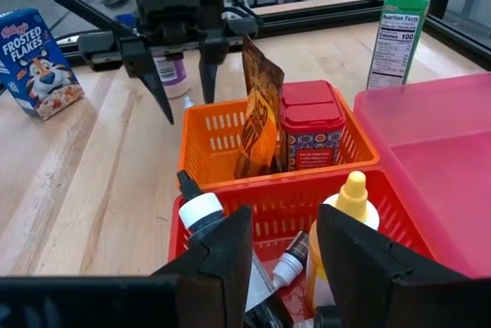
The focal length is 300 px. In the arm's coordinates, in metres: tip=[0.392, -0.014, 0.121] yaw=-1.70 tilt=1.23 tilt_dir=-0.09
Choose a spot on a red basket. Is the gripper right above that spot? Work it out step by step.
Red basket: at (285, 200)
Spot straight below the gripper: (290, 316)
Error right in the picture ~ 0.003 m
Error up in the picture ~ 0.075 m
Picture right, in the arm's axes = (cos(yaw), sin(yaw)) = (cos(-1.70), sin(-1.70)) = (-0.129, -0.992)
Picture up, in the arm's axes = (-sin(yaw), cos(yaw)) = (0.992, -0.129)
Move = error right * picture right + error up * picture up = 0.003 * (-0.129, -0.992) + 0.075 * (0.992, -0.129) = (0.074, -0.013) m
Target = tip + move = (0.392, -0.014) + (0.074, -0.013) = (0.466, -0.027) m
Distance to move = sqrt(0.074**2 + (-0.013)**2) = 0.075 m
Lined up (within 0.02 m)? 0.075 >= 0.02, so no
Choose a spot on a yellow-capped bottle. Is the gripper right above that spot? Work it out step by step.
Yellow-capped bottle: at (349, 200)
Spot straight below the gripper: (290, 316)
Error right in the picture ~ 0.028 m
Error up in the picture ~ 0.013 m
Picture right, in the arm's axes = (cos(yaw), sin(yaw)) = (cos(-1.70), sin(-1.70)) = (-0.129, -0.992)
Picture up, in the arm's axes = (-sin(yaw), cos(yaw)) = (0.992, -0.129)
Move = error right * picture right + error up * picture up = 0.028 * (-0.129, -0.992) + 0.013 * (0.992, -0.129) = (0.009, -0.029) m
Target = tip + move = (0.392, -0.014) + (0.009, -0.029) = (0.401, -0.043) m
Distance to move = sqrt(0.009**2 + (-0.029)**2) = 0.030 m
Lined up (within 0.02 m)? 0.030 >= 0.02, so no
